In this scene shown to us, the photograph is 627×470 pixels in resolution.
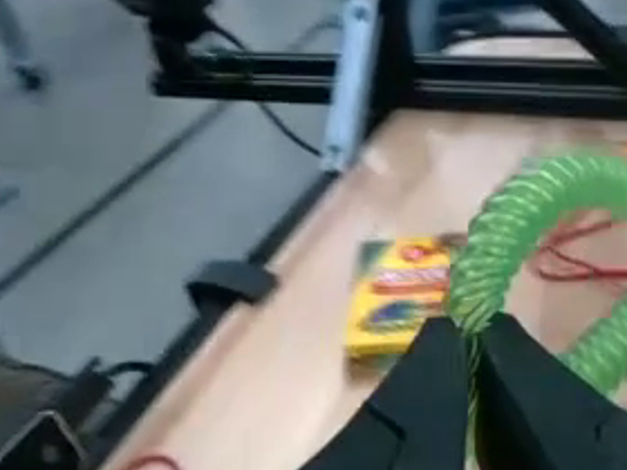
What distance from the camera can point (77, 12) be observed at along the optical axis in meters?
4.161

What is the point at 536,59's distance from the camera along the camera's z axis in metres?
0.628

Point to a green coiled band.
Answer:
[587,254]

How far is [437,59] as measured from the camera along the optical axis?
2.159ft

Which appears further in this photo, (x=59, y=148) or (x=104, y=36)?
(x=104, y=36)

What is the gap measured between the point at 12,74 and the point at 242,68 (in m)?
3.164

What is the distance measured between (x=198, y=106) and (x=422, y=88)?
2320mm

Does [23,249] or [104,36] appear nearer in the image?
[23,249]

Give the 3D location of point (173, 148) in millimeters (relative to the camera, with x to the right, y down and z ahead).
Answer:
(-480, -302, 2610)

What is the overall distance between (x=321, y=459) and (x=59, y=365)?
72.35 inches

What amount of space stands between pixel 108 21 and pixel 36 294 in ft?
7.702

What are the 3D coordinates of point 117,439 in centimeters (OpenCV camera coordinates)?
(-10.2, 10.9, 40.1)

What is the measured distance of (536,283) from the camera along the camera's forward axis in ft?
1.398

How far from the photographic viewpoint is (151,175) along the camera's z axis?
2482 millimetres

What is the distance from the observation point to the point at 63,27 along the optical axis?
3.985 m

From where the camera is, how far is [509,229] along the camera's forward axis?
0.103m

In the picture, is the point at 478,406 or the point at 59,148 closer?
the point at 478,406

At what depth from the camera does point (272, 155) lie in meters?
2.410
